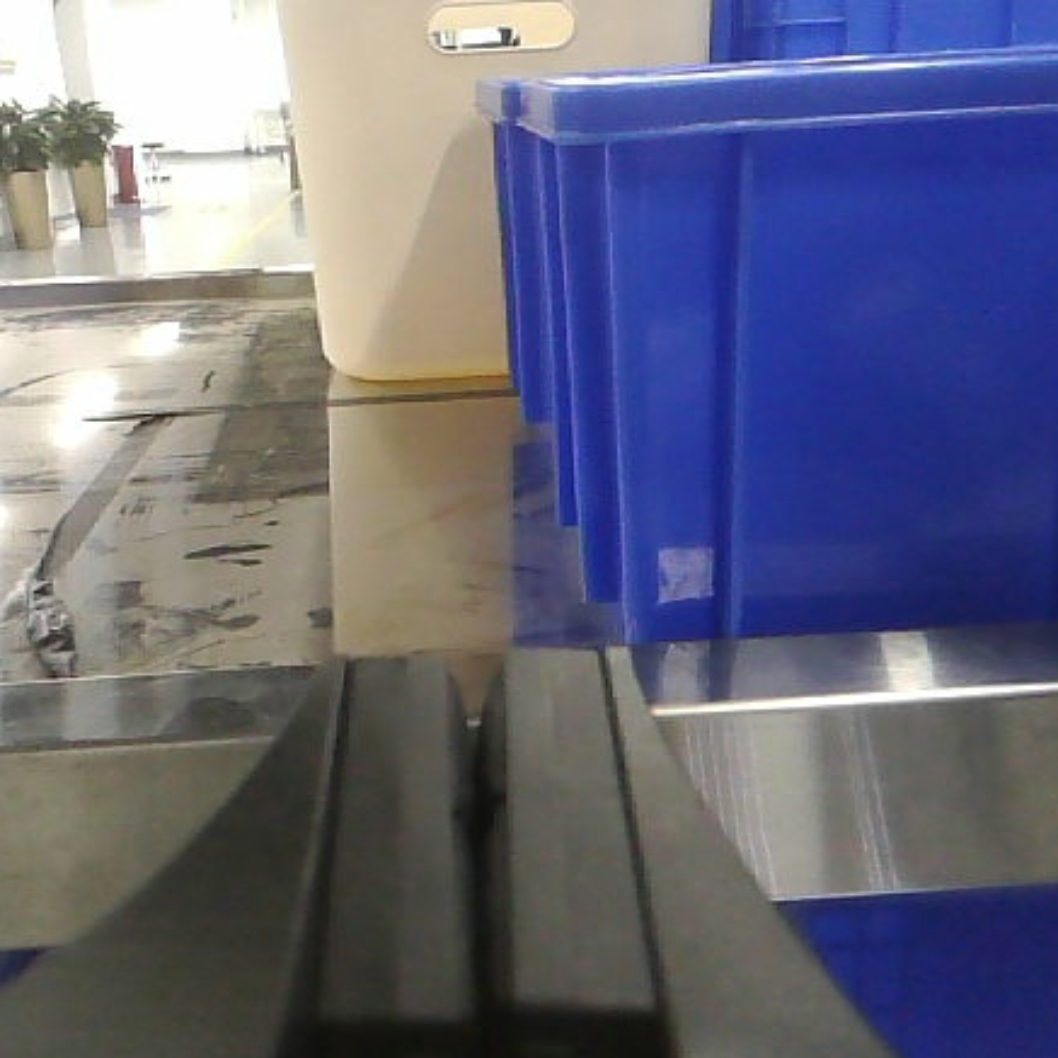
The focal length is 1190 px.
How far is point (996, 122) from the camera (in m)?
0.30
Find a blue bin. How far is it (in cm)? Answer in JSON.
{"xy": [889, 340], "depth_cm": 31.8}
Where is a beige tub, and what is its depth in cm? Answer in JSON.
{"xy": [456, 173], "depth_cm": 65.1}
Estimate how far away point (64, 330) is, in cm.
90.3
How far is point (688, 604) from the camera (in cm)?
33.8
